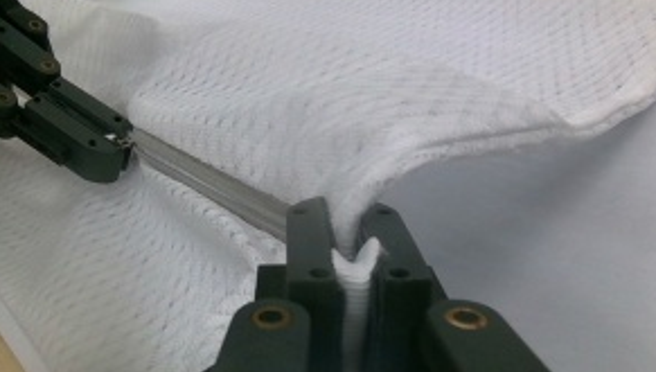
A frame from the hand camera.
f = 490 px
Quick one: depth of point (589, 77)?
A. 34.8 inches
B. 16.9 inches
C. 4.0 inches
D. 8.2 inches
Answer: D.
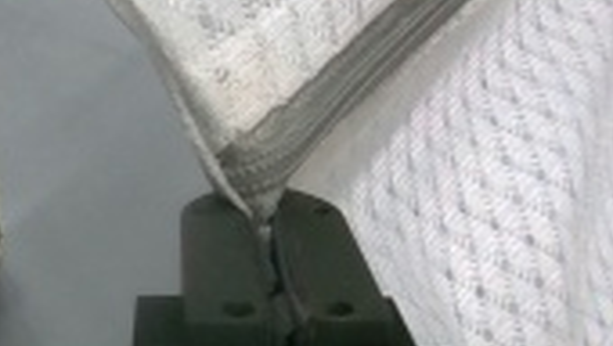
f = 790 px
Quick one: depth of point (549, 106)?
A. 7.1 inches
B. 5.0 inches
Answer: A.
